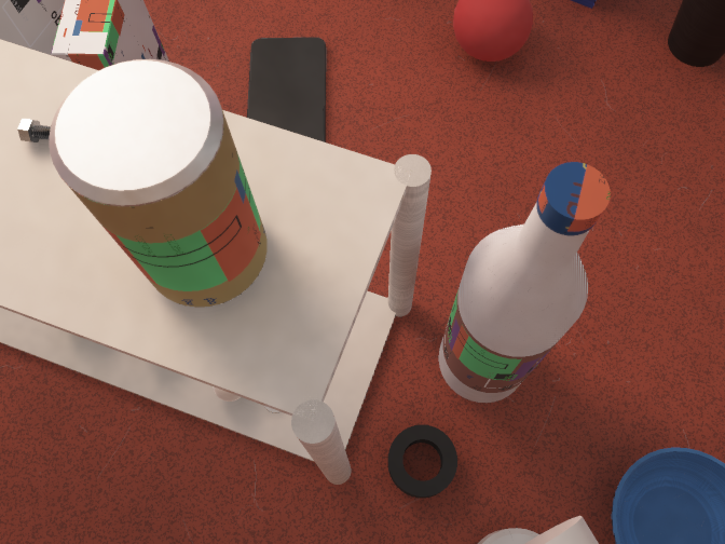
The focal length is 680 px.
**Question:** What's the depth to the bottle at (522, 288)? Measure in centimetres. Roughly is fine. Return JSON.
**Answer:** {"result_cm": 37}

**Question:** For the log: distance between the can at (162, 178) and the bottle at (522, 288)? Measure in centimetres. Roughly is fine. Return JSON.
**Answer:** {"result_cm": 21}

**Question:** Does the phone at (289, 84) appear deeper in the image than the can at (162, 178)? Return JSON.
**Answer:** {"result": true}

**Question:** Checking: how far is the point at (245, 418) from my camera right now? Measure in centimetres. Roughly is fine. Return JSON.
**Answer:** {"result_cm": 56}

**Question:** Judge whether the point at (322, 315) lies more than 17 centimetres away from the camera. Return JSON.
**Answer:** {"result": true}

